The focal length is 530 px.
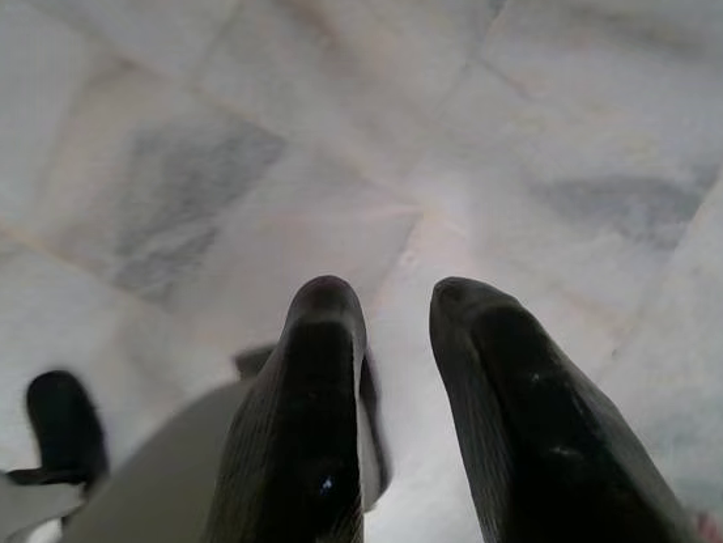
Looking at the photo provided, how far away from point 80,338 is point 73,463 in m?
0.141

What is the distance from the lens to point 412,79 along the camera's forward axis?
633 mm

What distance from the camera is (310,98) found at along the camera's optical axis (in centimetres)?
62.9

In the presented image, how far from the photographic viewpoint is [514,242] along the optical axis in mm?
633

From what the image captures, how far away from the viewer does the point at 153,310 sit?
61.7 centimetres

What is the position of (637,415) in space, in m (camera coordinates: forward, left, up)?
(0.635, -0.325, -0.170)

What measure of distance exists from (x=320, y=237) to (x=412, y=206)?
115 millimetres

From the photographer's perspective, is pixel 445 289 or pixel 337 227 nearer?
pixel 445 289

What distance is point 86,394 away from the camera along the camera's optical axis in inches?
24.15

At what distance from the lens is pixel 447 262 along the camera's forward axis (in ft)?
2.063

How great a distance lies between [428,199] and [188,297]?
0.308m

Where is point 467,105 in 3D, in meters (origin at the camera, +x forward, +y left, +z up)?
(0.635, -0.127, 0.200)

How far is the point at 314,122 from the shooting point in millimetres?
628

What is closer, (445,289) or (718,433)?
(445,289)

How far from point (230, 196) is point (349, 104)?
182mm

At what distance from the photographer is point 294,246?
2.042 feet

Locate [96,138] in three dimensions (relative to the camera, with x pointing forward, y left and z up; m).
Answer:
(0.621, 0.323, 0.162)

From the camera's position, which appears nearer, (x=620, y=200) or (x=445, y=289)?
(x=445, y=289)

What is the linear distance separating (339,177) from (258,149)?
0.103 metres

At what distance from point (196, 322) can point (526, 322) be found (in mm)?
586

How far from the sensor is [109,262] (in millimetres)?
617
